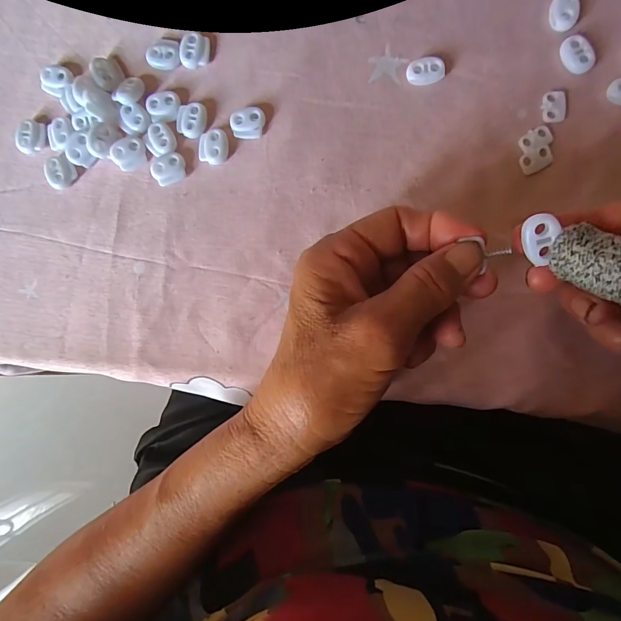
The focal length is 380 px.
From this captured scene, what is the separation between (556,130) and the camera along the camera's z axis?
0.742ft

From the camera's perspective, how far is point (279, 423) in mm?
157

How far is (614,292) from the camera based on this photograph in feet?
0.492

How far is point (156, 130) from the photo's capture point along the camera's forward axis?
0.247 metres

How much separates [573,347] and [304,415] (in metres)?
0.163

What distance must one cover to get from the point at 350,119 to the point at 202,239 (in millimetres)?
119

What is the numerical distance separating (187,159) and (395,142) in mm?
132

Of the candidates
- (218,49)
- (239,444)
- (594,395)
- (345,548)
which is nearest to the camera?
(239,444)

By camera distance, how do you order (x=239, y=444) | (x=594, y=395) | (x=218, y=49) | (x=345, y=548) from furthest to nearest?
(x=218, y=49), (x=594, y=395), (x=345, y=548), (x=239, y=444)

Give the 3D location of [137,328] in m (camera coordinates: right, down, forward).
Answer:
(-0.111, 0.012, 0.246)

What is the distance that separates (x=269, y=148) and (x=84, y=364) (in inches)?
7.23

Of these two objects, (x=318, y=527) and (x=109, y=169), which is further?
(x=109, y=169)

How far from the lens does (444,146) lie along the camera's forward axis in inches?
9.17

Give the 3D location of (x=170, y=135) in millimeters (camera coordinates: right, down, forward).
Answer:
(-89, -112, 247)

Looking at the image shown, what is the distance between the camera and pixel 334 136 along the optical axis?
240 millimetres

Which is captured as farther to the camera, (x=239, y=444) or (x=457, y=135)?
(x=457, y=135)

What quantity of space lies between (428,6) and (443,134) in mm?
82

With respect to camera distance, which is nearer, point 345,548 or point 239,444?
point 239,444

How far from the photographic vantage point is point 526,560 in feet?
0.591

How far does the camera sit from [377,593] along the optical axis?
153mm

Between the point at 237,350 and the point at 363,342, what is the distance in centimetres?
11.2

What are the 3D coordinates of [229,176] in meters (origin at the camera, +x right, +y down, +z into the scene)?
(-0.052, -0.086, 0.246)

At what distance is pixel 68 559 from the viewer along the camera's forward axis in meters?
0.190
